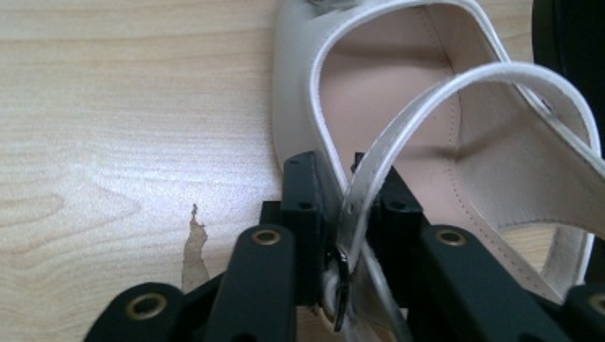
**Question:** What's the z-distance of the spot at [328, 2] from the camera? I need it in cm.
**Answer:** 13.1 cm

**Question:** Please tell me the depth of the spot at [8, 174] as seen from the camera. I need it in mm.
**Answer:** 120 mm

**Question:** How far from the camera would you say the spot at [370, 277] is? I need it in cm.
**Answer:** 8.2 cm

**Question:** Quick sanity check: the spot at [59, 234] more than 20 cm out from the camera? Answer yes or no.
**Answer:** no

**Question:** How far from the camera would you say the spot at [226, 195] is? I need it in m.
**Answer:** 0.132 m

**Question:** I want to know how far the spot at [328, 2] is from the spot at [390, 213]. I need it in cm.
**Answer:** 9.0 cm

